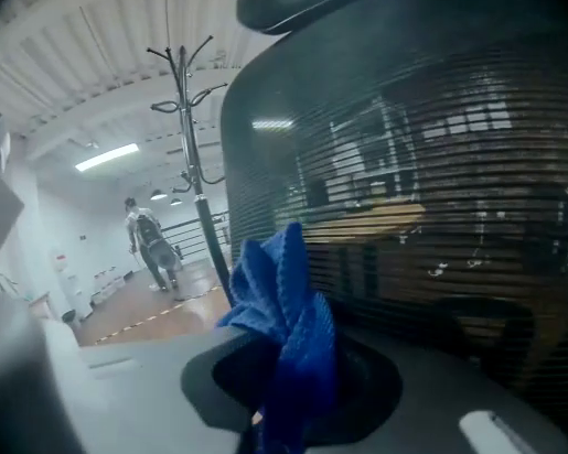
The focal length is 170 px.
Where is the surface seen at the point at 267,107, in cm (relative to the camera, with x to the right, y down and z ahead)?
(-2.0, -13.5, 16.7)

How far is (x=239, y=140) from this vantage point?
0.195m

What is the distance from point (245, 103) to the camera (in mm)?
188

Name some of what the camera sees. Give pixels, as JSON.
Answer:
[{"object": "blue cloth", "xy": [284, 321]}]

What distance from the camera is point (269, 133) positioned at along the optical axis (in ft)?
0.552

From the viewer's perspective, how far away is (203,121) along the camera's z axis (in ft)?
10.404

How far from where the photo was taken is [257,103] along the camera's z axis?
6.92 inches

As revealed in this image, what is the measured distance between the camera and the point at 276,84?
0.155 meters

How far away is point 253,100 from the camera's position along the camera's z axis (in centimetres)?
18.0

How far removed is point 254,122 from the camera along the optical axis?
0.593ft
